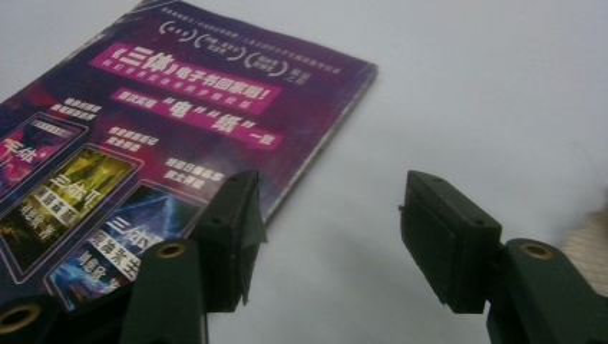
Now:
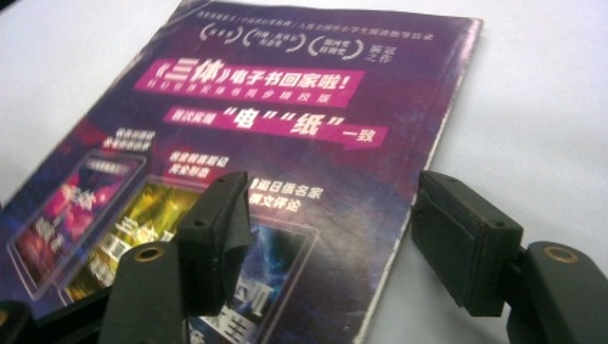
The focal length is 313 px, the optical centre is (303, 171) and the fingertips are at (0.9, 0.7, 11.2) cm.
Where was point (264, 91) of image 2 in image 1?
[201, 89]
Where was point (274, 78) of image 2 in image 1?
[211, 80]
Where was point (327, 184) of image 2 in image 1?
[228, 171]
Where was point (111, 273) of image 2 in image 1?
[39, 217]
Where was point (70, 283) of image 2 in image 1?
[1, 221]
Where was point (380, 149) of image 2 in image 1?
[273, 152]
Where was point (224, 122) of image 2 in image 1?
[161, 109]
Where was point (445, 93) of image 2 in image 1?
[331, 118]
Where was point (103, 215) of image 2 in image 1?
[41, 169]
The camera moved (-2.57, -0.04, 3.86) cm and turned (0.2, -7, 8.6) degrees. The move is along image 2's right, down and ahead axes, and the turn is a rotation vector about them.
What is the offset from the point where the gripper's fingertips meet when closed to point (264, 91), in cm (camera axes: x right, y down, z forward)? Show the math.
In image 1: (201, 89)
Lens distortion: small
With the camera's turn undone = (201, 89) rotated by (-0.2, 7, -8.6) degrees = (231, 106)
Parallax in x = 231 - 264 = -33 px
Pixels from centre = 231 - 303 = -72 px
Depth = (focal length × move right - pixels from centre × move ahead) / parallax = (313 × (-2.57) - (-72) × 3.86) / (-33) = (-804.41 - (-277.92)) / (-33) = -526.49 / (-33) = 16.0 cm
Right of the camera = (x - centre x) × depth / focal length = (264 - 303) × 16.0 / 313 = -2.0 cm
Down from the camera = (y - centre y) × depth / focal length = (91 - 171) × 16.0 / 313 = -4.1 cm
From the fingertips = (right, down, depth) - fingertips = (-2.0, -4.1, 16.0) - (0.9, 0.7, 11.2) = (-2.9, -4.8, 4.8) cm
If I closed now, would that point be between the fingertips? no
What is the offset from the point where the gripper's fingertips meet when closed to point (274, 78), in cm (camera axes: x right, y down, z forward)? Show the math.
In image 1: (211, 80)
Lens distortion: small
With the camera's turn undone = (211, 80) rotated by (-0.2, 7, -8.6) degrees = (239, 95)
Parallax in x = 239 - 274 = -35 px
Pixels from centre = 239 - 303 = -64 px
Depth = (focal length × move right - pixels from centre × move ahead) / parallax = (313 × (-2.57) - (-64) × 3.86) / (-35) = (-804.41 - (-247.04)) / (-35) = -557.37 / (-35) = 15.9 cm
Right of the camera = (x - centre x) × depth / focal length = (274 - 303) × 15.9 / 313 = -1.5 cm
Down from the camera = (y - centre y) × depth / focal length = (78 - 171) × 15.9 / 313 = -4.7 cm
From the fingertips = (right, down, depth) - fingertips = (-1.5, -4.7, 15.9) - (0.9, 0.7, 11.2) = (-2.4, -5.4, 4.7) cm
If I closed now, would that point be between the fingertips? no
